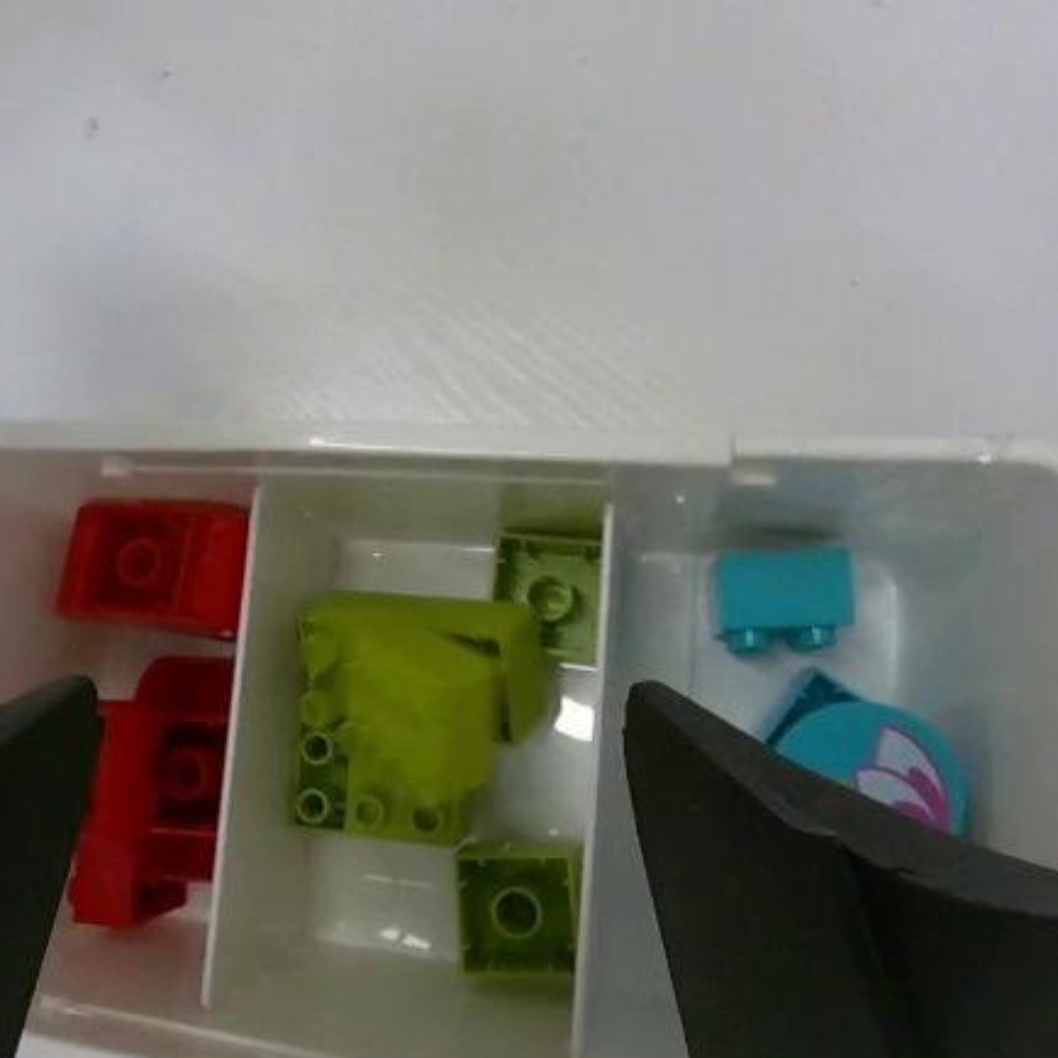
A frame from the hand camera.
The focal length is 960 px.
### is the teal lego at [783, 600] left or right of the red legos at [149, 561] in this picture?
right

### To bring the teal lego at [783, 600] to the green legos at [410, 708], should the robot move it toward the left or the right side of the image?
left

### Is the teal lego at [783, 600] narrow enough to fit in a gripper that opens to 50 millimetres?
Yes

